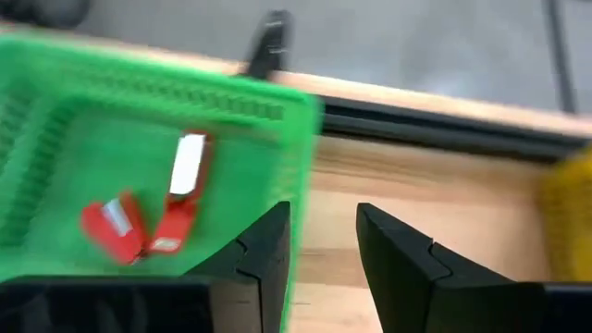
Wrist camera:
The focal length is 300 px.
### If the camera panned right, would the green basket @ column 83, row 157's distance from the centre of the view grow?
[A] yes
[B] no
[A] yes

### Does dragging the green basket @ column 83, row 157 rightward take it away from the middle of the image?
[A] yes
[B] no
[B] no

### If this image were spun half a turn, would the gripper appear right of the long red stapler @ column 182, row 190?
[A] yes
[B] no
[B] no

